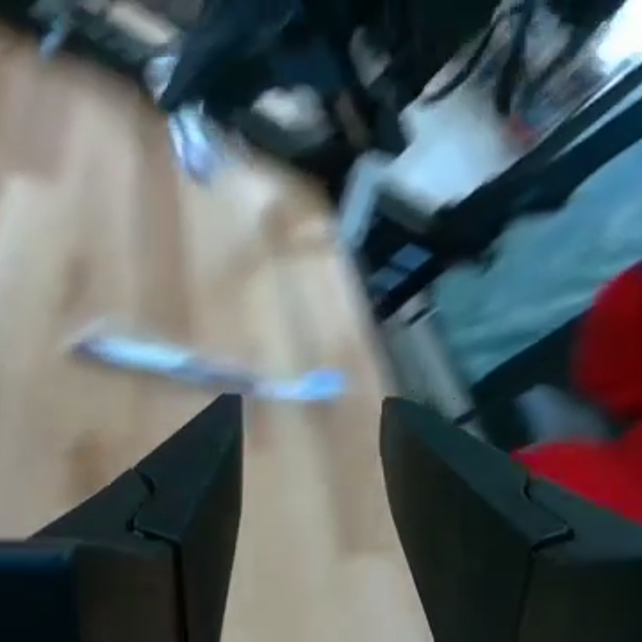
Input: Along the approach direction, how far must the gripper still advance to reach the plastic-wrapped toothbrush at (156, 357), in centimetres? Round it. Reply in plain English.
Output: Looking down the gripper's axis, the fingertips are behind the plastic-wrapped toothbrush at (156, 357) by 21 centimetres.
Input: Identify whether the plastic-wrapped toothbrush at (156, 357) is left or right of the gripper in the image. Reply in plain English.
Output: Relative to the gripper, the plastic-wrapped toothbrush at (156, 357) is on the left.
